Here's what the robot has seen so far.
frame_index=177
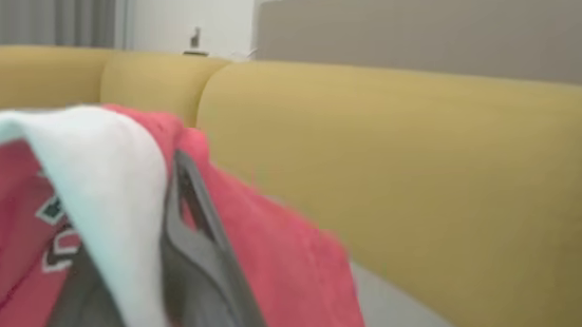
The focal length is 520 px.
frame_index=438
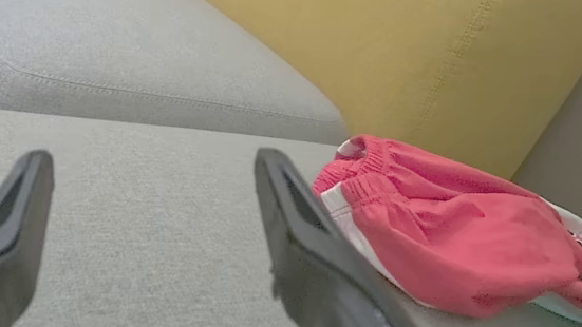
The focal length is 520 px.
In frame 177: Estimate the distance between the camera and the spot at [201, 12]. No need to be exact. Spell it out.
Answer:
Two hundred twenty-six centimetres.
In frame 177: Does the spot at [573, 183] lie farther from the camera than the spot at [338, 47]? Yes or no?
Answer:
No.
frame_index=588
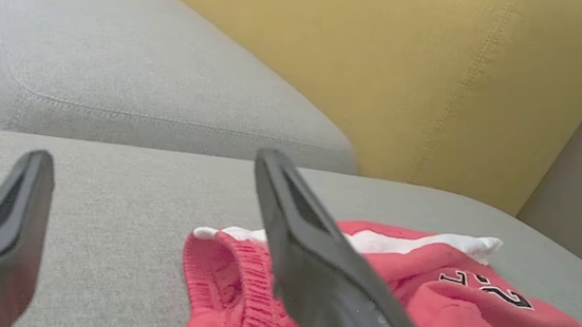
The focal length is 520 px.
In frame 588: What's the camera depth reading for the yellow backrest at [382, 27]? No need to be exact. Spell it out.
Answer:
Ninety centimetres.
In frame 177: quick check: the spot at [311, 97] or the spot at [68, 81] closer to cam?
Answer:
The spot at [311, 97].
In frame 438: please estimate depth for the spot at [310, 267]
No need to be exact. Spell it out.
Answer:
Eight centimetres.
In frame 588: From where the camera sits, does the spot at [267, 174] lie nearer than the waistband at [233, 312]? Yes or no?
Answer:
Yes.
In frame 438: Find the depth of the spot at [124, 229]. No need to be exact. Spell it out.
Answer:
Twenty-seven centimetres.
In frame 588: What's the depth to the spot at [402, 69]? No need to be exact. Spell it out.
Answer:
Eighty-six centimetres.
